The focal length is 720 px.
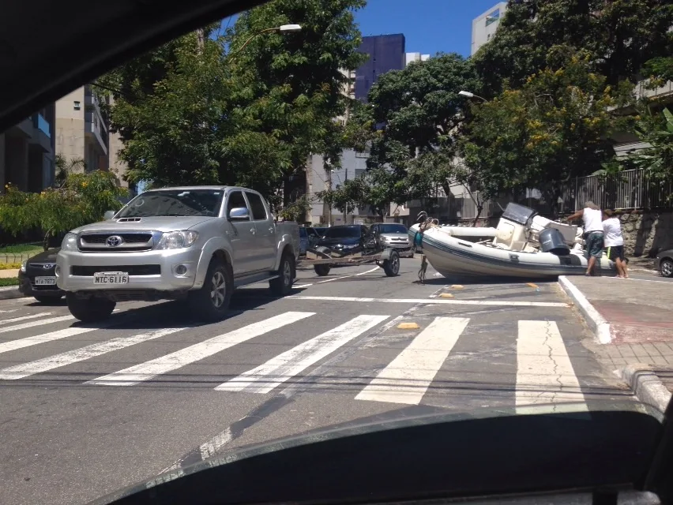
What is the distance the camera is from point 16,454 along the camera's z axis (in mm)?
4832

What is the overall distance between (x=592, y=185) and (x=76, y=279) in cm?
2086

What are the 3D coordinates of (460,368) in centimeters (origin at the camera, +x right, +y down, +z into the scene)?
(129, 120, 748)

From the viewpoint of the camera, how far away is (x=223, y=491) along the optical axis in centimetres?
300

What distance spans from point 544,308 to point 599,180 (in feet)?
48.4

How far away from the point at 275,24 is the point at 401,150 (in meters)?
18.6

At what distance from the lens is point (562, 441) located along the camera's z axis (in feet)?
11.3

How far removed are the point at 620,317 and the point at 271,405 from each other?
5831 millimetres

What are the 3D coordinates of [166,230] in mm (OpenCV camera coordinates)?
(-2335, -298, 9930)

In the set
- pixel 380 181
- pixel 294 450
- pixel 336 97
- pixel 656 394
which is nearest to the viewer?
pixel 294 450

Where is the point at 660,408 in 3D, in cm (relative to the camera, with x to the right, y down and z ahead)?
(205, 99, 458)

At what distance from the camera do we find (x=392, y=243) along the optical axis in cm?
3250

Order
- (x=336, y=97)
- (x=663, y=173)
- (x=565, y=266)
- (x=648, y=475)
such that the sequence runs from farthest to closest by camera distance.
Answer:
1. (x=336, y=97)
2. (x=663, y=173)
3. (x=565, y=266)
4. (x=648, y=475)

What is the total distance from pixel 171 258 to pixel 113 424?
4434 millimetres

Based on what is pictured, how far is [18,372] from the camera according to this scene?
287 inches

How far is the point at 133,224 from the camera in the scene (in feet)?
33.5

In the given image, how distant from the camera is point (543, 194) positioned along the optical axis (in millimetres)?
29859

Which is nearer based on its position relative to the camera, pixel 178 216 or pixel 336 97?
pixel 178 216

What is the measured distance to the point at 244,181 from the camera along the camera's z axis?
1973 centimetres

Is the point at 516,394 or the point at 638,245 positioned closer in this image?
the point at 516,394

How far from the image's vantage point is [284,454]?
3.33 m

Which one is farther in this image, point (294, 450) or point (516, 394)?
point (516, 394)

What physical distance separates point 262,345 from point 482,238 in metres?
10.7
